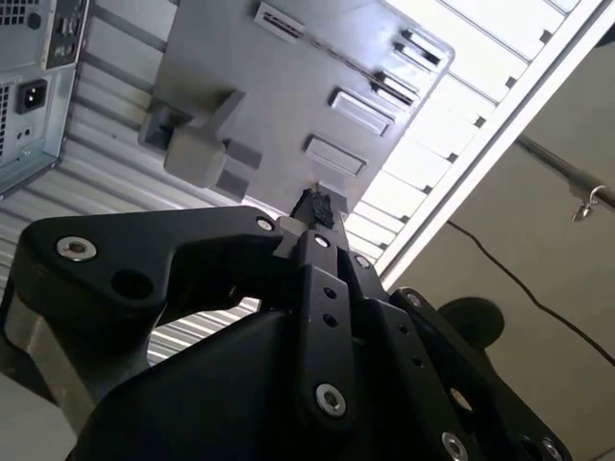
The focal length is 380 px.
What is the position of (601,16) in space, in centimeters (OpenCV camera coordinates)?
(23.4, -17.0, 30.0)

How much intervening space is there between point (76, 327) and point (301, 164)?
311mm

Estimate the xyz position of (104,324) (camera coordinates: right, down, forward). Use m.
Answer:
(-0.034, 0.016, 0.064)

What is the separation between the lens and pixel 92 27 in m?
0.312

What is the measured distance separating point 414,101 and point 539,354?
6.000 feet

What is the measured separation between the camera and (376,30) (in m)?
0.303

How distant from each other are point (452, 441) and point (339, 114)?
0.306 meters

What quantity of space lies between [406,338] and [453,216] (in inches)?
52.38

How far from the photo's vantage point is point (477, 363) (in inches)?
3.80

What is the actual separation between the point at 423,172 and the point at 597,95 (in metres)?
1.079

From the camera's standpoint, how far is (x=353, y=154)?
357 millimetres

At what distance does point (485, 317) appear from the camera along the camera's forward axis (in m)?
1.550

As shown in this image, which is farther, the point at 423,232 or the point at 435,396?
the point at 423,232

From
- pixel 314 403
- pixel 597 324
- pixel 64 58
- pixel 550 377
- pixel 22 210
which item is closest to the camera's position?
pixel 314 403

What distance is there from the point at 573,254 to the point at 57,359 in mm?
1705

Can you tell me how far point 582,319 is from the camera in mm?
1594

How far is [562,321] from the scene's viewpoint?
1584mm

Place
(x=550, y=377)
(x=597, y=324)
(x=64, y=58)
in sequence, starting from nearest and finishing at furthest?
(x=64, y=58)
(x=597, y=324)
(x=550, y=377)

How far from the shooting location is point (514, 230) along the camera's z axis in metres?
1.358

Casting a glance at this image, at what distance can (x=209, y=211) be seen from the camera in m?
0.102

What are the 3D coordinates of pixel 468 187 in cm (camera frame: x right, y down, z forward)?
(16.4, -4.2, 38.3)

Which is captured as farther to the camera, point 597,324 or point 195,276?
point 597,324

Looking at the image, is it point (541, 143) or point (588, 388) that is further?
point (588, 388)
